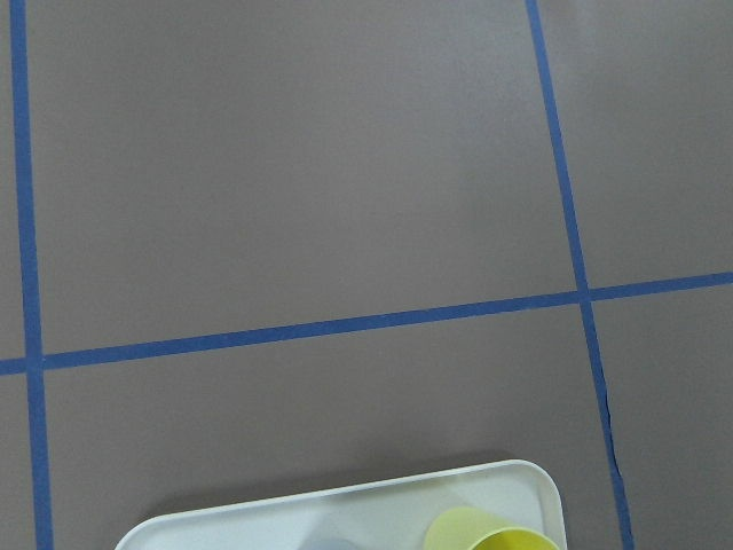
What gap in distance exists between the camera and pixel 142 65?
0.387 metres

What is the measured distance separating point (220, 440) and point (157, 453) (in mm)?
41

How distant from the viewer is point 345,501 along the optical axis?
0.369 metres

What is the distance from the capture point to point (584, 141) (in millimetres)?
448

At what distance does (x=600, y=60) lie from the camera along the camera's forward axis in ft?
1.519

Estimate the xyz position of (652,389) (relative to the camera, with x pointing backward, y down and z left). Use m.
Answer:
(-0.428, 0.089, -0.229)

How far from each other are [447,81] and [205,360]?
0.938 ft

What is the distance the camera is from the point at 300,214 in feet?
1.293

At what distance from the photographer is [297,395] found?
375mm

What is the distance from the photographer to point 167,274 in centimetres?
37.0

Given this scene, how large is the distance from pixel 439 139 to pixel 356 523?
292mm

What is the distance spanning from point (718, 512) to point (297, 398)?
35.0cm

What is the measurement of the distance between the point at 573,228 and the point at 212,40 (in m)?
0.318

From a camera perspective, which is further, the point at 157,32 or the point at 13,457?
the point at 157,32

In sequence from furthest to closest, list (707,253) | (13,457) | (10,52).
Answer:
1. (707,253)
2. (10,52)
3. (13,457)

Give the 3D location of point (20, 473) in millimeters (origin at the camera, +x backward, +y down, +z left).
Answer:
(-336, 124, 220)

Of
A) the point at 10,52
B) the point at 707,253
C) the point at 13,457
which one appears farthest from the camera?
the point at 707,253

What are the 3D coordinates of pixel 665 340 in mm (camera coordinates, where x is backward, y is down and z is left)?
(-436, 51, -245)

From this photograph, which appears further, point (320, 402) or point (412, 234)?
point (412, 234)

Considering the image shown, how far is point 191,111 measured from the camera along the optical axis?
38.9cm

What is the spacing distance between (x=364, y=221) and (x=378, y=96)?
102 millimetres

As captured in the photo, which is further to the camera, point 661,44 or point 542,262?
point 661,44

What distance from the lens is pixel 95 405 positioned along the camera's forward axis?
350 mm
